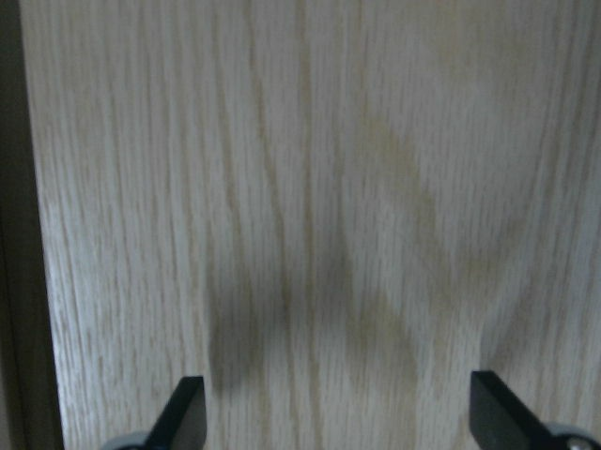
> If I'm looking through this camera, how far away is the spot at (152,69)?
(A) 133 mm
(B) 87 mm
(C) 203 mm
A
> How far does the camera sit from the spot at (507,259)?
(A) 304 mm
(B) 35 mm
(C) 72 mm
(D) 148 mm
D
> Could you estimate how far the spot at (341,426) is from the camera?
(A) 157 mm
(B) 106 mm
A
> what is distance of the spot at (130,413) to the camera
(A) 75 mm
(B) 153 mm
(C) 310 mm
B
